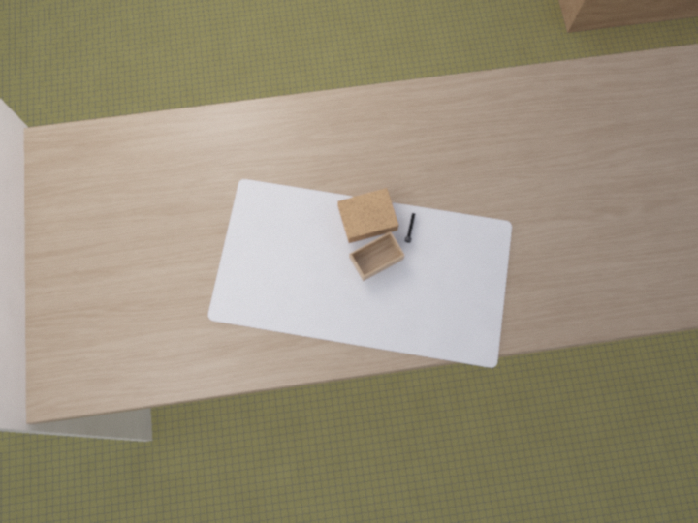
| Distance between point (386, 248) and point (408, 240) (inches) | 1.7 inches |
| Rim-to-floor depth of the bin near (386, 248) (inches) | 0.9 inches |
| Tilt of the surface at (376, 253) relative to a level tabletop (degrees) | 0° |
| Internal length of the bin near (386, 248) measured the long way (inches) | 3.1 inches |
